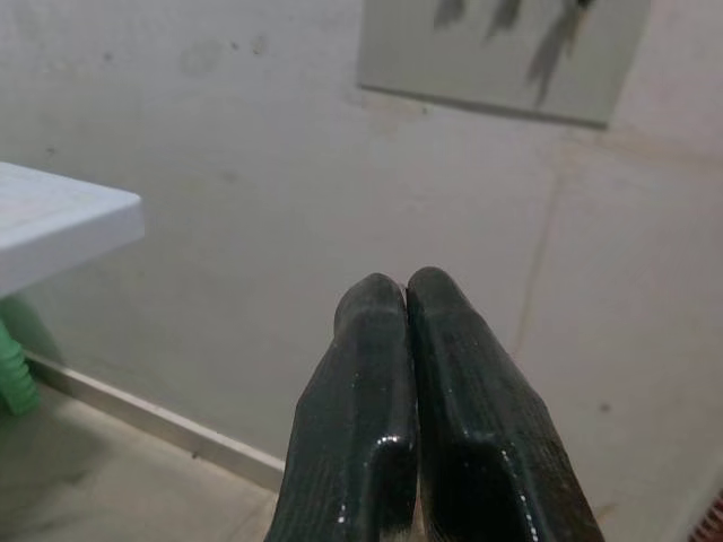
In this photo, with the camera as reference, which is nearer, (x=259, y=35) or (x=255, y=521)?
(x=259, y=35)

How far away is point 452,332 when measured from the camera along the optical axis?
71 millimetres

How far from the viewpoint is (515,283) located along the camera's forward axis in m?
0.62

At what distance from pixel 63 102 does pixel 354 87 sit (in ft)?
1.98

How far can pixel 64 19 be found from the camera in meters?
0.81

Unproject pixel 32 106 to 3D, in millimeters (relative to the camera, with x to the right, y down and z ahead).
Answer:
(-629, -299, 886)

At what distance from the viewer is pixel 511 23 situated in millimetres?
504

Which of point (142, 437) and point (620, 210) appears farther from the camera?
point (142, 437)

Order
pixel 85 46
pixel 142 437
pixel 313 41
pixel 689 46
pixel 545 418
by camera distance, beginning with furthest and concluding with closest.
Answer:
pixel 142 437 > pixel 85 46 > pixel 313 41 > pixel 689 46 > pixel 545 418

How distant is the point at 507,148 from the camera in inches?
22.14

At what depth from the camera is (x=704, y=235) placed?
520 mm

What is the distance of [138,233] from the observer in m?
0.49

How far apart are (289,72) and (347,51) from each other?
9.1 cm

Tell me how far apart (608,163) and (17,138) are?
1054 mm

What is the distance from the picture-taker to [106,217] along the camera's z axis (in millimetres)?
450

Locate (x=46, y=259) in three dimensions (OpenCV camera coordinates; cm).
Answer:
(-27.1, -0.3, 39.9)

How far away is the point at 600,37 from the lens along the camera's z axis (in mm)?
480

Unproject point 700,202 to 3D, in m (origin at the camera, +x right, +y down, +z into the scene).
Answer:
(0.380, -0.066, 0.509)

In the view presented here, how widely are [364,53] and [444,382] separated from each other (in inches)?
23.40

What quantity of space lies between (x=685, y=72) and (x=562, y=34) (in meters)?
0.13

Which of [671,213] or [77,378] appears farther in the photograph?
[77,378]

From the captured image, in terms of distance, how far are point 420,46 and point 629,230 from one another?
0.33 meters

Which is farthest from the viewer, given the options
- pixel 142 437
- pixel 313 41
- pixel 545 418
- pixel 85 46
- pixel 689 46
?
pixel 142 437
